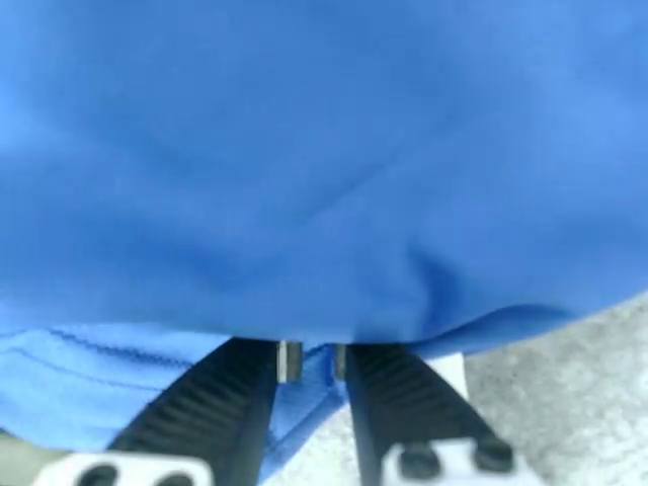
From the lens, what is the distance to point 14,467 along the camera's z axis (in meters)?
0.138

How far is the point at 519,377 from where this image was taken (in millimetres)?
137

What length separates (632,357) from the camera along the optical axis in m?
0.134

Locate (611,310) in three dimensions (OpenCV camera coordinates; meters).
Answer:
(0.078, 0.018, 0.124)

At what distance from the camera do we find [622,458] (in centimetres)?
15.9

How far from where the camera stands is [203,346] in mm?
116

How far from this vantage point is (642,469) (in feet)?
0.537

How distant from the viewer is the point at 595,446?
0.154 m

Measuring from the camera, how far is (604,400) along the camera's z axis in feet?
0.470

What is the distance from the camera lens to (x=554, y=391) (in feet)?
0.459

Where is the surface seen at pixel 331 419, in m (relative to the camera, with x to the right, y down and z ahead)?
(0.003, 0.055, 0.144)

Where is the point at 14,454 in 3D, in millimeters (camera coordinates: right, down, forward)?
(-92, 63, 136)
